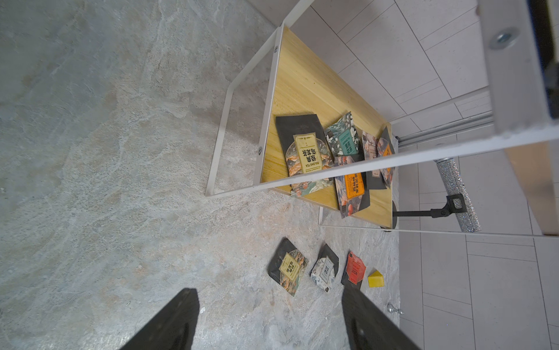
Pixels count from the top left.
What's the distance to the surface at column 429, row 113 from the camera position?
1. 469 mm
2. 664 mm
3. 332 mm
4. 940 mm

2. 664 mm

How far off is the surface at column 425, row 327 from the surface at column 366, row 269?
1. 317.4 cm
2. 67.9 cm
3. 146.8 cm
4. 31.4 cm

4. 31.4 cm

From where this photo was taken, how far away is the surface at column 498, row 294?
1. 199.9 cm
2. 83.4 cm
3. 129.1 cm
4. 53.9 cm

4. 53.9 cm

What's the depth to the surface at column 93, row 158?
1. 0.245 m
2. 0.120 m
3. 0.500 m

1. 0.245 m

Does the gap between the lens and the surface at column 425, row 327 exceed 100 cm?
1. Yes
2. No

2. No

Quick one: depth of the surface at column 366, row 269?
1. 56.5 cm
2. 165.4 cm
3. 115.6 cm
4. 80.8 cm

1. 56.5 cm

